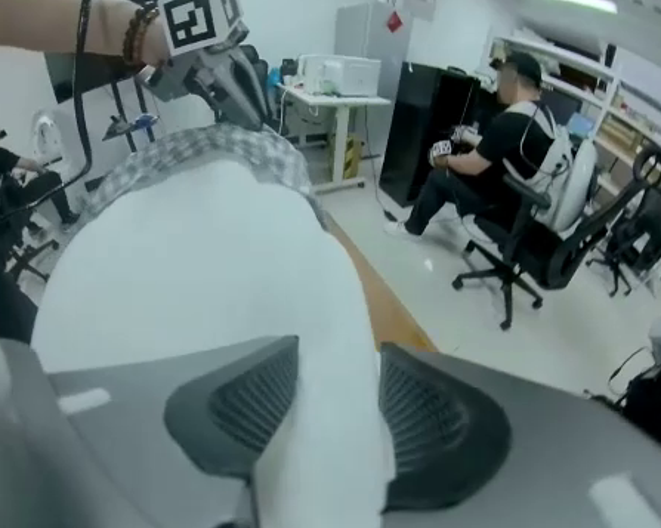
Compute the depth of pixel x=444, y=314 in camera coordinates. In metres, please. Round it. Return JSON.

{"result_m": 1.1}

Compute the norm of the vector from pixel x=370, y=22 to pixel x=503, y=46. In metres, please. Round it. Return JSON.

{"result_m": 2.5}

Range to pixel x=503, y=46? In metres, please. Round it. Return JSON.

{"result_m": 1.8}

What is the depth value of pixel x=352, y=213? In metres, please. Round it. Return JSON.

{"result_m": 1.6}

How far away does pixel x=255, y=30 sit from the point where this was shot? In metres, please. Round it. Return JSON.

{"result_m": 1.2}

